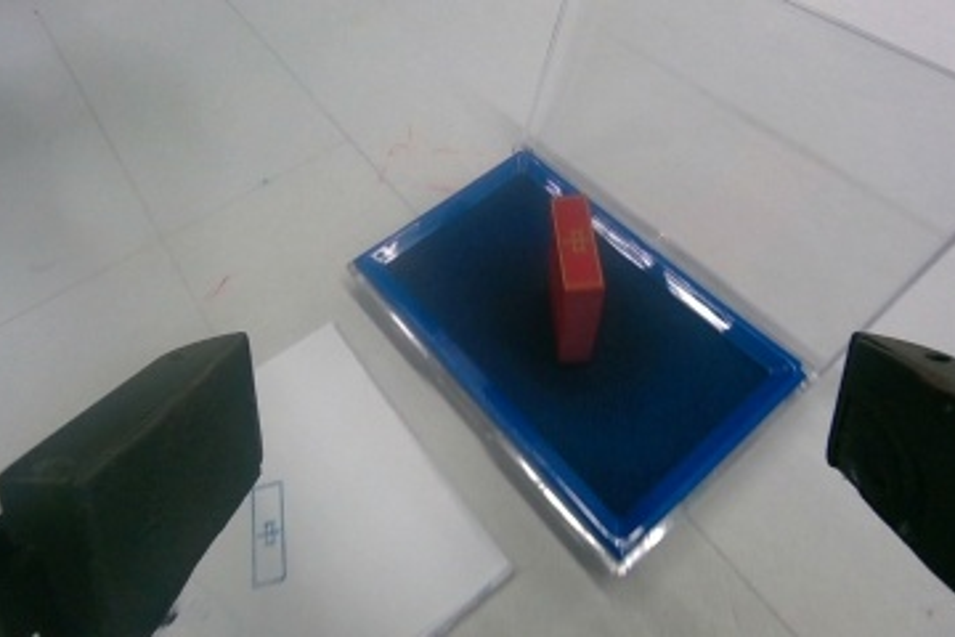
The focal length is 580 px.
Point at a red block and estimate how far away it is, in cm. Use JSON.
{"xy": [574, 258], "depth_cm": 15.3}
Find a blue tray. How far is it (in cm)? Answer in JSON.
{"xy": [624, 423], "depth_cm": 17.1}
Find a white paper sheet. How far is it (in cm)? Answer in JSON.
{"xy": [351, 553], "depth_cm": 17.1}
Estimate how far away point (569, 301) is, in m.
0.152
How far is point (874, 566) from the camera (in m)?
0.161
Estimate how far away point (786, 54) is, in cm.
16.9
